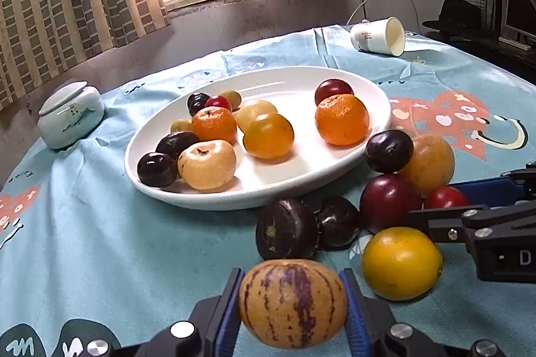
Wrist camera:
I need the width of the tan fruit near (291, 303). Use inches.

1.5in

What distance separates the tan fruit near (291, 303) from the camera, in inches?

3.5in

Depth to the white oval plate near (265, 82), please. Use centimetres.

35.1cm

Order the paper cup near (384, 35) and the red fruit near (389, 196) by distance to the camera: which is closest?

the red fruit

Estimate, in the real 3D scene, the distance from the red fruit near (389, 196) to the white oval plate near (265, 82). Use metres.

0.258m

